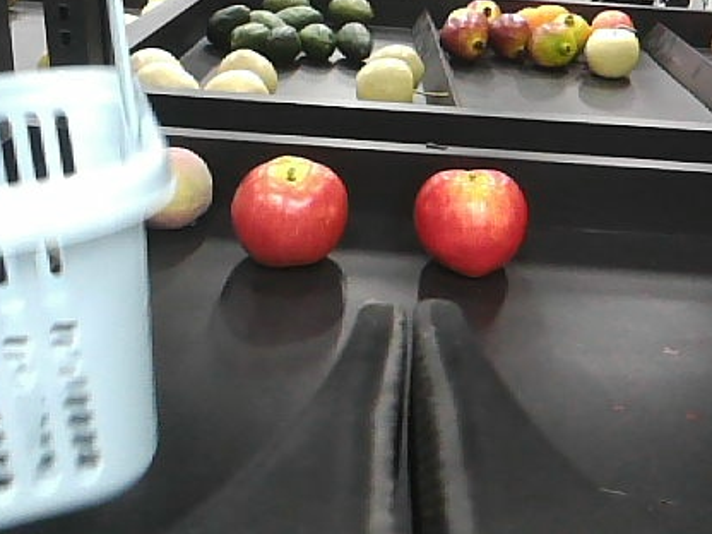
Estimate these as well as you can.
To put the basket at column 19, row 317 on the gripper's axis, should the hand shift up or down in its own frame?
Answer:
Down.
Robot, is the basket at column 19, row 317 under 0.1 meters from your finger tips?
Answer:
No.
